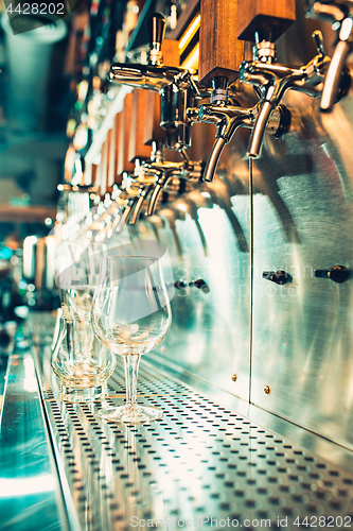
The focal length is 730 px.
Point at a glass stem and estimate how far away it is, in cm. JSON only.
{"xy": [130, 376], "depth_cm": 78.7}
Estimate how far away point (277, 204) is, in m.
0.85
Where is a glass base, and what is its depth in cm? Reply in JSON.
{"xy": [131, 413], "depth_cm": 78.8}
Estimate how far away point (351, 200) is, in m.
0.72
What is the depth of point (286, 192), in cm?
83.4
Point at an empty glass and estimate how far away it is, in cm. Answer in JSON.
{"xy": [130, 322], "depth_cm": 75.4}
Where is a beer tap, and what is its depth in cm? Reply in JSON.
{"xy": [164, 85], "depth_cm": 89.9}
